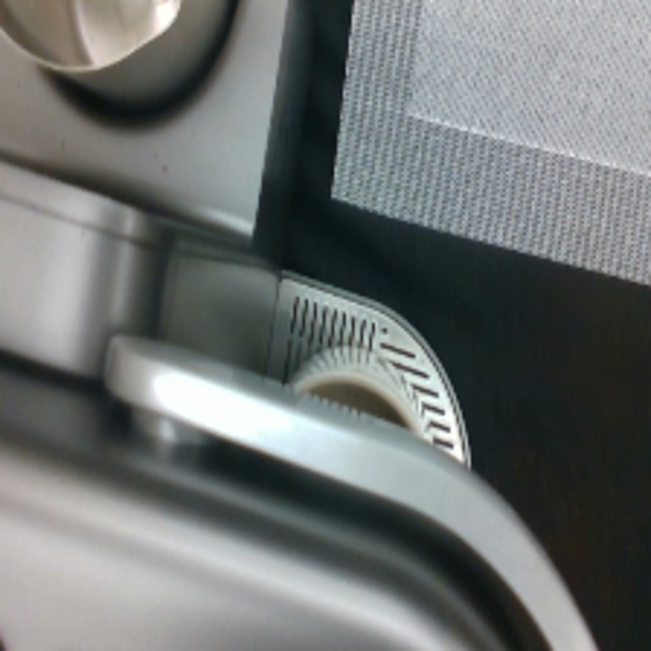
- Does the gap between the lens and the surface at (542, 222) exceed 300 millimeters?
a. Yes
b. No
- a
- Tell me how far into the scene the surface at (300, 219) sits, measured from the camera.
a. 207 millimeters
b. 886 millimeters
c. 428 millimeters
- c
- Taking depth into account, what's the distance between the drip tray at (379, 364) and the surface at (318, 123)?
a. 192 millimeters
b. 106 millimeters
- b
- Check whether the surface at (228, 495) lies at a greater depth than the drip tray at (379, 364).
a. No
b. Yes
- a
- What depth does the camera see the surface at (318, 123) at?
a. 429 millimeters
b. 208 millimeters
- a
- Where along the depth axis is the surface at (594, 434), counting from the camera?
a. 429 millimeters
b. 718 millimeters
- a
